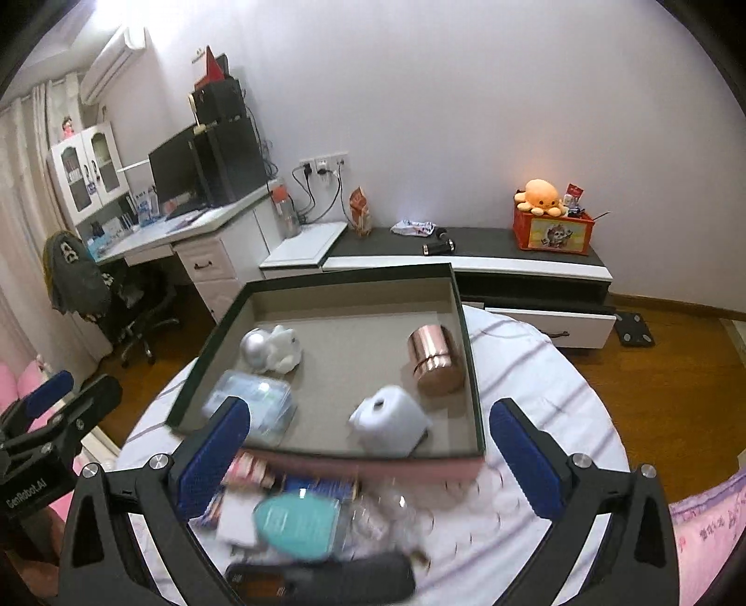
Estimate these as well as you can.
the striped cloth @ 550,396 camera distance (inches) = 9.1
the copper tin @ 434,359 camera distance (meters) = 0.246
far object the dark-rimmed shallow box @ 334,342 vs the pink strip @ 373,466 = dark-rimmed shallow box
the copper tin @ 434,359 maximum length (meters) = 0.069
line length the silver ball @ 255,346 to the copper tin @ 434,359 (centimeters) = 18.8
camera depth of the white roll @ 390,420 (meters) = 0.196
